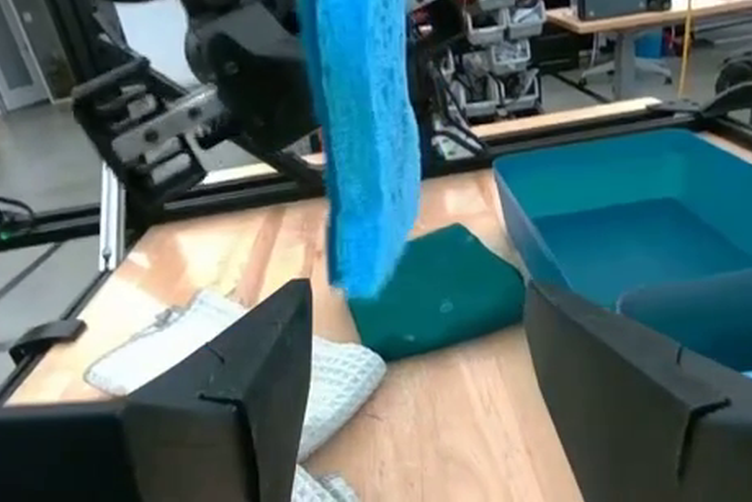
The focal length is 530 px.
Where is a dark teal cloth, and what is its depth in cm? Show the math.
Location: (445, 291)
Edges: (353, 320), (510, 264)
Size in pixels = √((510 − 353)² + (320 − 264)²) = 167 px
Physical size ≈ 12.8 cm
Depth = focal length × physical size / size in pixels = 530 × 12.8 / 167 = 40.6 cm
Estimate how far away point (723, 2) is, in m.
1.989
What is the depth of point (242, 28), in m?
0.211
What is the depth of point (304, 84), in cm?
20.6
